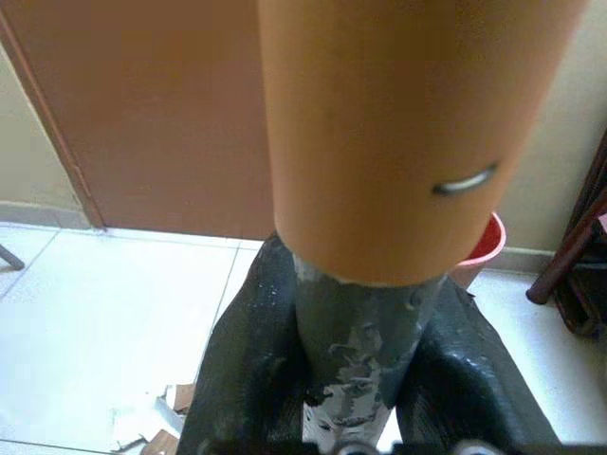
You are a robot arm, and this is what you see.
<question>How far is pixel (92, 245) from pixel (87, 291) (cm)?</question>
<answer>Pixel (87, 291) lies at a distance from pixel (92, 245) of about 17.7 centimeters.</answer>
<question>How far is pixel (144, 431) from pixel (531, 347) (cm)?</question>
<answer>Pixel (531, 347) lies at a distance from pixel (144, 431) of about 86.5 centimeters.</answer>
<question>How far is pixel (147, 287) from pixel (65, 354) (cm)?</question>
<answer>Pixel (65, 354) lies at a distance from pixel (147, 287) of about 22.8 centimeters.</answer>
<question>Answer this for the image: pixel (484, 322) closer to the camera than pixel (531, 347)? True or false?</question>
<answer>True</answer>
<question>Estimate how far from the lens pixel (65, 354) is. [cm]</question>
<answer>Pixel (65, 354) has a depth from the camera of 86.8 centimeters.</answer>
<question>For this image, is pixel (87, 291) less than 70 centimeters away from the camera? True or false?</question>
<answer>False</answer>
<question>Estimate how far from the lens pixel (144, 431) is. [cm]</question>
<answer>Pixel (144, 431) has a depth from the camera of 74.8 centimeters.</answer>
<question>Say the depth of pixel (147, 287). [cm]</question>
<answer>The depth of pixel (147, 287) is 100.4 centimeters.</answer>
